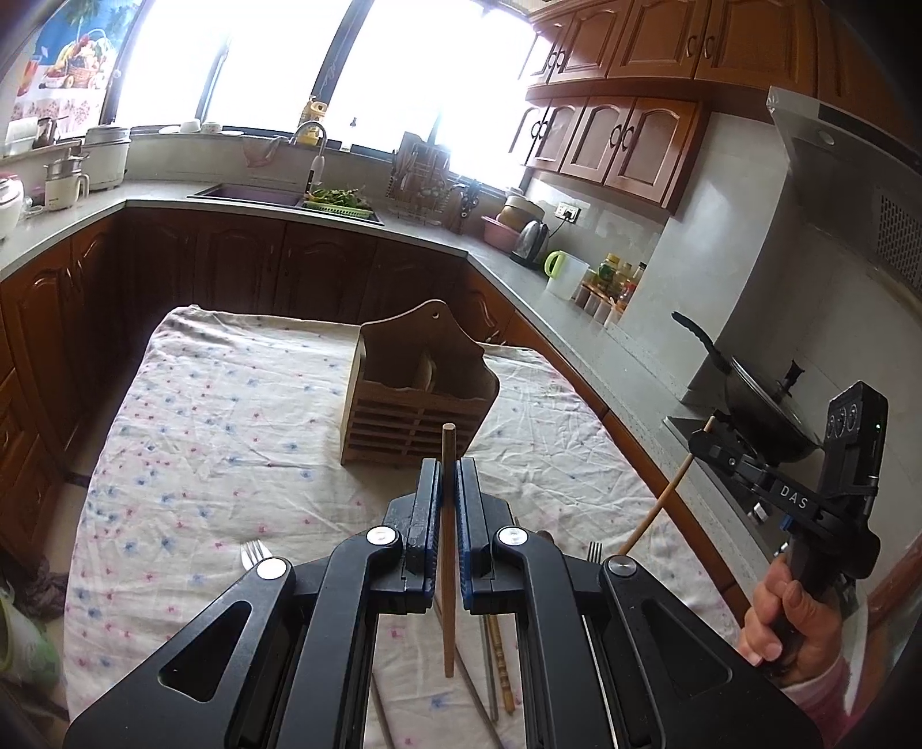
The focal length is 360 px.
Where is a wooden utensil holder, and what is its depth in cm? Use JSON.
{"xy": [418, 392], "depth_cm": 34.6}
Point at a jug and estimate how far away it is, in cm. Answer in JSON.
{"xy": [565, 271], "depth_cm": 121.2}
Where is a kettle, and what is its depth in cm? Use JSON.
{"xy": [531, 242], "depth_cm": 149.0}
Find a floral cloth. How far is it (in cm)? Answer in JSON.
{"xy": [231, 415], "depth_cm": 37.1}
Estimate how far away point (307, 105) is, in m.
1.244
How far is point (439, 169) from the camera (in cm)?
147.2
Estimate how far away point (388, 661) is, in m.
0.218
